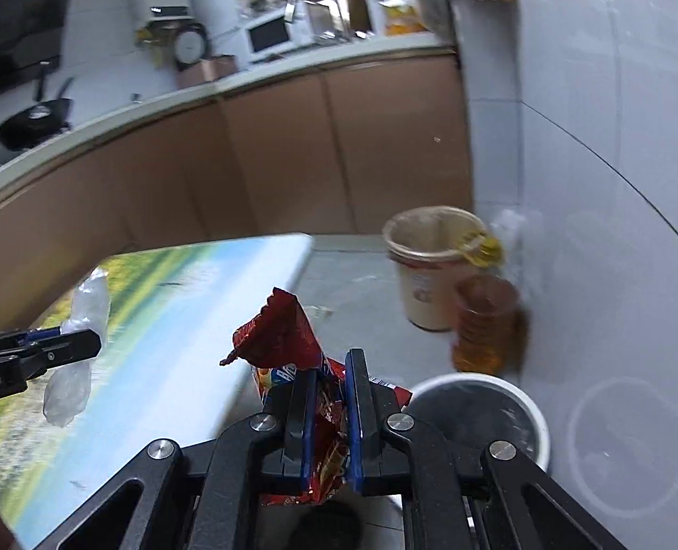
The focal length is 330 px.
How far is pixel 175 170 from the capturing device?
984 millimetres

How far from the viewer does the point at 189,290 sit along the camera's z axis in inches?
18.70

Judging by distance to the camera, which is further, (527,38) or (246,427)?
(527,38)

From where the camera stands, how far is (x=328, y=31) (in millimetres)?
1269

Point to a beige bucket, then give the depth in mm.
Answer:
[431, 273], 783 mm

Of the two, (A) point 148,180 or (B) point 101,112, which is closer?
(A) point 148,180

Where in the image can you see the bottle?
[92,303]

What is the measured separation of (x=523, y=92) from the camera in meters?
0.609

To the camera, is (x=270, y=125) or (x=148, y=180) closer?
(x=148, y=180)

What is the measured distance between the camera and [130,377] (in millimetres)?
334

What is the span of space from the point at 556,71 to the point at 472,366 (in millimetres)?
664

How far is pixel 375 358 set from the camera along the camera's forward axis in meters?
0.889

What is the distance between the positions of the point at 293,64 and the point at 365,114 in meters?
0.309

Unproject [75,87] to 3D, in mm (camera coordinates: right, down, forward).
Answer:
(-1173, -843, 940)

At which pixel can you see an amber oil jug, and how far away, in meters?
(485,326), 0.661 meters

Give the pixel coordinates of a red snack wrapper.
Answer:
(286, 337)

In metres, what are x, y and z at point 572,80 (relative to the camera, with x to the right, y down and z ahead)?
(0.305, -0.251, 0.292)

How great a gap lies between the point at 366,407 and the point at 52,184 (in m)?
0.917

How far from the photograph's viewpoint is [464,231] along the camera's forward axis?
0.897 m

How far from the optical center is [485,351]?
2.309 ft

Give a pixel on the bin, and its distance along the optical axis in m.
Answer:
(485,412), 0.481 m

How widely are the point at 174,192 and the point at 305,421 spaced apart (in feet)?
3.632
